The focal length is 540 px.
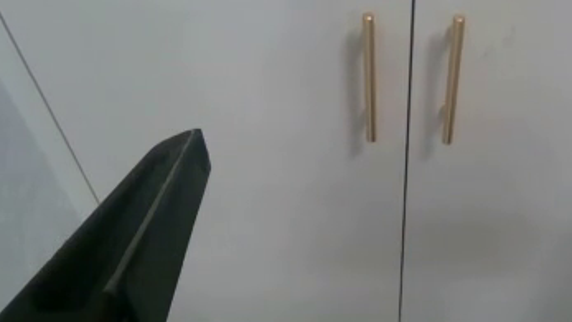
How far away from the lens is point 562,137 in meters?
0.53

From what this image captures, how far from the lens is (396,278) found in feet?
2.46

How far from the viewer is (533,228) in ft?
2.08

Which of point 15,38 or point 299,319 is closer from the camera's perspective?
point 15,38

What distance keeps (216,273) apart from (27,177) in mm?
281

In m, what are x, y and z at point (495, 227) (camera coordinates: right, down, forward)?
(0.264, 0.083, 0.643)

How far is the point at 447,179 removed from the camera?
59.8 centimetres

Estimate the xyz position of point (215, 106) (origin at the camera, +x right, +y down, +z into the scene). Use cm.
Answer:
(-7.2, -5.7, 57.7)

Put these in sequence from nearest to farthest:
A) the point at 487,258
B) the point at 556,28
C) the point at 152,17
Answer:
the point at 556,28 < the point at 152,17 < the point at 487,258

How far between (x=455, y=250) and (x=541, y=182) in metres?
0.16

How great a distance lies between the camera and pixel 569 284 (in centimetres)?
70.4

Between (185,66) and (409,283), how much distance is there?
43.9 cm

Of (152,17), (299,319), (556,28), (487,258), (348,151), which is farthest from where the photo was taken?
(299,319)

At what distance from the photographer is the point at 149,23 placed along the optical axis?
51.9 centimetres

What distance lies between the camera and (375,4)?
462mm

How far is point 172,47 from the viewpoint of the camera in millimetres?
532

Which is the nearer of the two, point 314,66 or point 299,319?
point 314,66

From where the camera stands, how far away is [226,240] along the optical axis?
2.416ft

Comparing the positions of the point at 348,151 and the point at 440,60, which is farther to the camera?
the point at 348,151

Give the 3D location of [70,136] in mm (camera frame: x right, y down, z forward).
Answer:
(-239, -28, 642)

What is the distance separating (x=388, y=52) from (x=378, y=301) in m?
0.44

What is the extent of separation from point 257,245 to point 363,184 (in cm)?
19.0

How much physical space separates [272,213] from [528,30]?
37.5 centimetres
